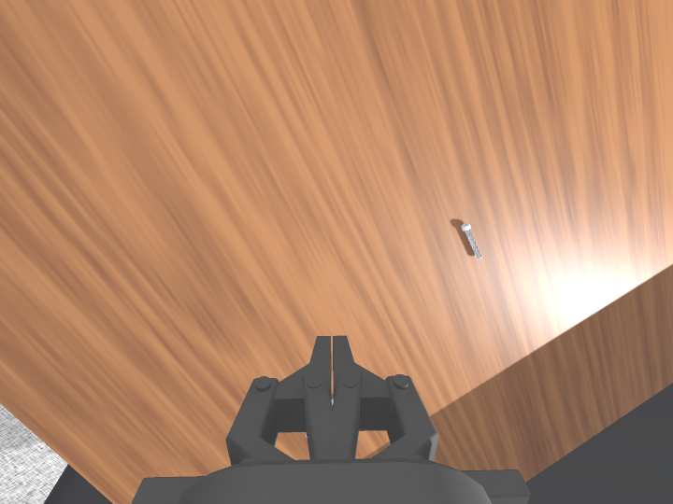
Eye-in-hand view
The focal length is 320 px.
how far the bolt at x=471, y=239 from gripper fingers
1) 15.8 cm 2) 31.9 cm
1
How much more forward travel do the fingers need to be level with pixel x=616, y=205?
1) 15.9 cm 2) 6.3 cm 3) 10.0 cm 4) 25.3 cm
1
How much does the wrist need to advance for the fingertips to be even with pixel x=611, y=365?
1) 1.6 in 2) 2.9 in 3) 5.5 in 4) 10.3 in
3
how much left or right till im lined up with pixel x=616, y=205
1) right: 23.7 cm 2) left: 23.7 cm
1
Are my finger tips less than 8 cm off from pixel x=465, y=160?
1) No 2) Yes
1
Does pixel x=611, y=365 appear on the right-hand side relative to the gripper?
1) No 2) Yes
2
